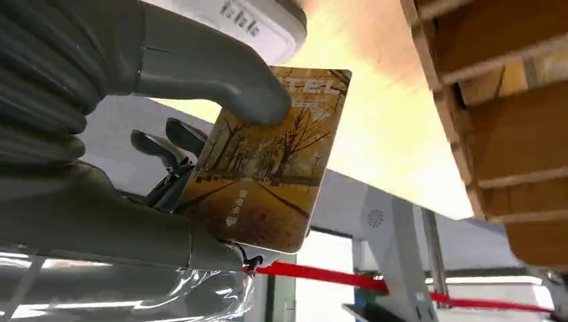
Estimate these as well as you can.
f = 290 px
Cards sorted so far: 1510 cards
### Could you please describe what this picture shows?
A dark gripper is holding a card printed with an autumn scene of trees, with a pale tabletop, a wooden compartmented box and a red strip in view beyond it.

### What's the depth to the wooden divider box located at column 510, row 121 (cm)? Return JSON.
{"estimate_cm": 12.7}

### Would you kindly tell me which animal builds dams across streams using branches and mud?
Beavers build dams across streams using branches and mud.

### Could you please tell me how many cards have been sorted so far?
So far, 1510 cards have been sorted.

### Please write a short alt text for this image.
A robotic gripper holds a printed card near a wooden box with compartments.

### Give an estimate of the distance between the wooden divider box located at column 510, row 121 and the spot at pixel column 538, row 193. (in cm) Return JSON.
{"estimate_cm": 3.3}

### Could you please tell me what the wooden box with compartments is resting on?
On the pale tabletop

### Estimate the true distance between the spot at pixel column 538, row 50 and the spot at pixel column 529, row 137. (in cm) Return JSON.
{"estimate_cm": 4.6}

